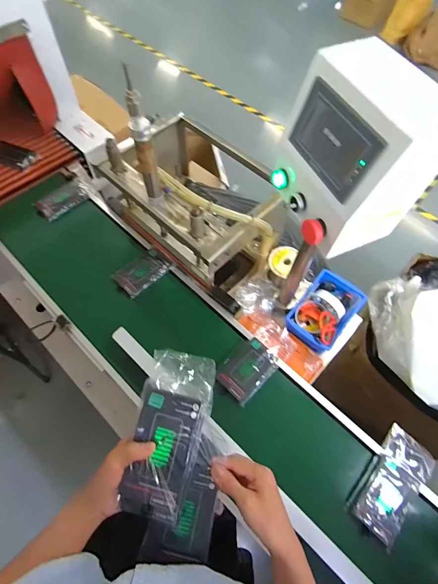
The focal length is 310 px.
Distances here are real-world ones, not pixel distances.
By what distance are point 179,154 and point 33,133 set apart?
1.799ft

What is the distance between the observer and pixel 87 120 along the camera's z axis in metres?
1.105

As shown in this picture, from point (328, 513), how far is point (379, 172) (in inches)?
24.56

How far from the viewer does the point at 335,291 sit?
0.859 metres

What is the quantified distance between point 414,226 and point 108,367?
6.224ft

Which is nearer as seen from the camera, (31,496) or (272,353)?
(272,353)

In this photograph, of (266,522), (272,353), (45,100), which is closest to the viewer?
(266,522)

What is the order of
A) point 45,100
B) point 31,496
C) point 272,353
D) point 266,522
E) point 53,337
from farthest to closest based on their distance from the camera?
point 31,496
point 45,100
point 53,337
point 272,353
point 266,522

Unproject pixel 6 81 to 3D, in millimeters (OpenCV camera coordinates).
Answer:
(-612, -608, 899)

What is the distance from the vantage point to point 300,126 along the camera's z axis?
0.431 meters

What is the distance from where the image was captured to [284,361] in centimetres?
70.7

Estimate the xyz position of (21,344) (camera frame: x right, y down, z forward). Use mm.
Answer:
(-905, 242, 1428)

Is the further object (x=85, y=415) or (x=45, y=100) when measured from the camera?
(x=85, y=415)

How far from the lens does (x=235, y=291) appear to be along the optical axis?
88.4cm

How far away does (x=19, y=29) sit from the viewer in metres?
0.833

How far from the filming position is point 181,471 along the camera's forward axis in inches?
15.63

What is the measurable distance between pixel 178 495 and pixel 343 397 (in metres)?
0.933

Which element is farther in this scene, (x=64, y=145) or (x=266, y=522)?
(x=64, y=145)

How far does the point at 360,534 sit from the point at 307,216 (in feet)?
1.911

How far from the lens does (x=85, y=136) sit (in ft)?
3.657

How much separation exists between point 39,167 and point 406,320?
124.2cm

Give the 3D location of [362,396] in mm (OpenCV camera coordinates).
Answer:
(507, 369, 1101)

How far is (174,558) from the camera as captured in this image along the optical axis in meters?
0.407
